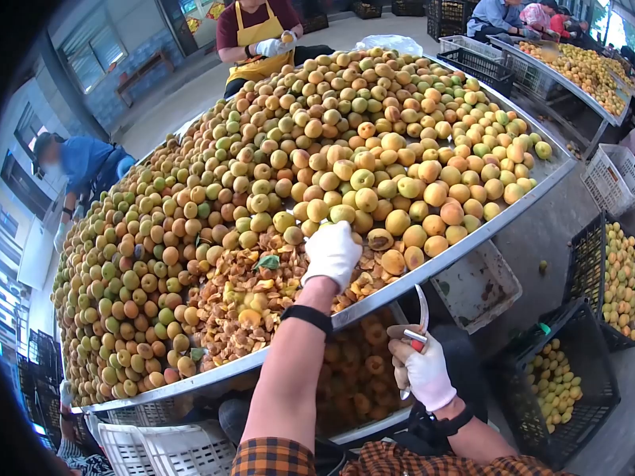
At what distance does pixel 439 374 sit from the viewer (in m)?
0.262

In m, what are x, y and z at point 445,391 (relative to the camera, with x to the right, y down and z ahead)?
(0.164, 0.210, 0.246)

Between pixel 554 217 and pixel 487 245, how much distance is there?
46.3 cm

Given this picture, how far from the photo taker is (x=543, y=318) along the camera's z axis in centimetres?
53.6

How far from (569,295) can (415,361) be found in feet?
2.886

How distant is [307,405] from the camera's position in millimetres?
220

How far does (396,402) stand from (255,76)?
140.8 cm

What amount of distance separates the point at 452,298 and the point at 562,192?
2.801 feet

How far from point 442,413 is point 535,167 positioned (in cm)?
65.3

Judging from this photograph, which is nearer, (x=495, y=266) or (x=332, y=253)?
(x=332, y=253)

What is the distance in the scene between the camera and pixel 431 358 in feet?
0.901

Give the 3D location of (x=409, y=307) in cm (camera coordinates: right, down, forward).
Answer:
(28.9, 22.5, 71.5)

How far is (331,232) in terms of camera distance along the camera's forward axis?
0.390m

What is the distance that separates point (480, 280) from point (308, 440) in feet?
2.649

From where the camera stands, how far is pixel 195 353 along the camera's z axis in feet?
1.477

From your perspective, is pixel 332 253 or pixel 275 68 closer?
pixel 332 253

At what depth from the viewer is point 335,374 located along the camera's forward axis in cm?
50.7

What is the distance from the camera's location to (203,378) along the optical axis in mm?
384

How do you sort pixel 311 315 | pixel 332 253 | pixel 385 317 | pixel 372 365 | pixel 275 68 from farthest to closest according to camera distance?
pixel 275 68 > pixel 385 317 > pixel 372 365 > pixel 332 253 > pixel 311 315

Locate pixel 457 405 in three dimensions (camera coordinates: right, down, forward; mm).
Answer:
(183, 235, 235)

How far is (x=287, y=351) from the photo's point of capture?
9.52 inches

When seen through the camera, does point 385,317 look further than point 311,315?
Yes

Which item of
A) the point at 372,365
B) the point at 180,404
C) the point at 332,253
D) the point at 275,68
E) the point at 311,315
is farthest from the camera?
the point at 275,68
